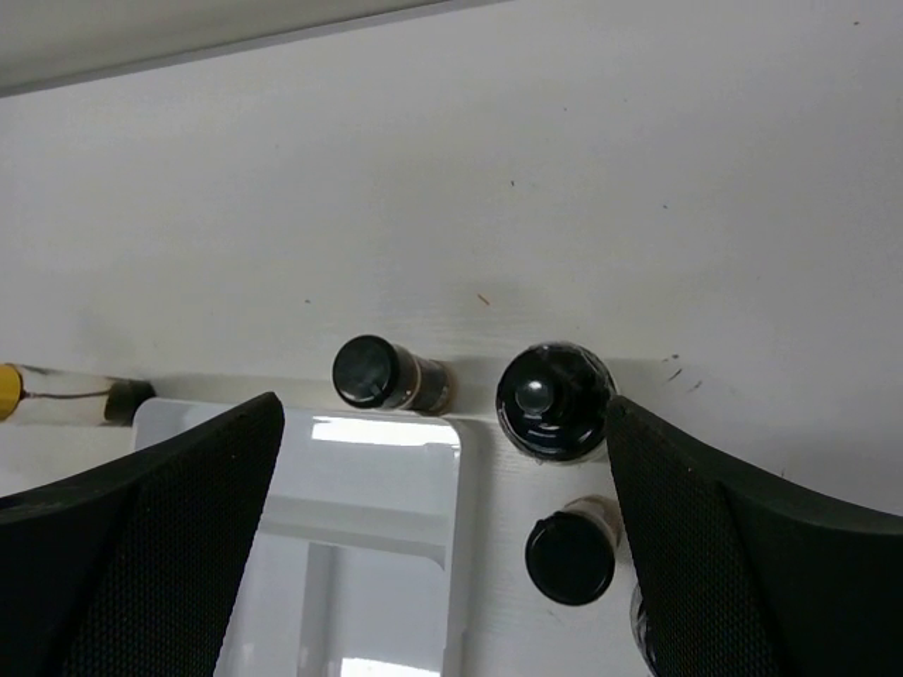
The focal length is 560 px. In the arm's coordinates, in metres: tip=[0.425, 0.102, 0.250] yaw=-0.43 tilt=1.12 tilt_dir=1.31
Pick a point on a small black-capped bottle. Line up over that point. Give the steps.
Small black-capped bottle: pixel (377, 374)
Going straight down, the gripper lands at: (534, 428)
Offset right in the picture ≈ -0.088 m
Offset up in the picture ≈ 0.031 m
Picture right, in the arm's axes = (cos(yaw), sin(yaw)) = (cos(-0.43), sin(-0.43)) = (0.909, -0.417)
Picture up, in the arm's axes = (-sin(yaw), cos(yaw)) = (0.417, 0.909)
Move = offset right × picture right + offset up × picture up = -0.088 × (0.909, -0.417) + 0.031 × (0.417, 0.909) = (-0.067, 0.065) m
New position = tip + move = (0.425, 0.102) + (-0.067, 0.065) = (0.358, 0.167) m
Length of the move = √((-0.067)² + 0.065²) = 0.093 m
Lined up before the move (within 0.02 m)? 0.093 ≥ 0.02, so no
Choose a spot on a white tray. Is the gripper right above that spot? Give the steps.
White tray: pixel (356, 581)
Going straight down, the gripper lands at: (534, 428)
Offset right in the picture ≈ -0.154 m
Offset up in the picture ≈ -0.098 m
Picture right, in the arm's axes = (cos(yaw), sin(yaw)) = (cos(-0.43), sin(-0.43)) = (0.909, -0.417)
Picture up, in the arm's axes = (-sin(yaw), cos(yaw)) = (0.417, 0.909)
Move = offset right × picture right + offset up × picture up = -0.154 × (0.909, -0.417) + (-0.098) × (0.417, 0.909) = (-0.181, -0.025) m
New position = tip + move = (0.425, 0.102) + (-0.181, -0.025) = (0.244, 0.077) m
Length of the move = √((-0.181)² + (-0.025)²) = 0.183 m
Lined up (within 0.02 m)? 0.183 ≥ 0.02, so no
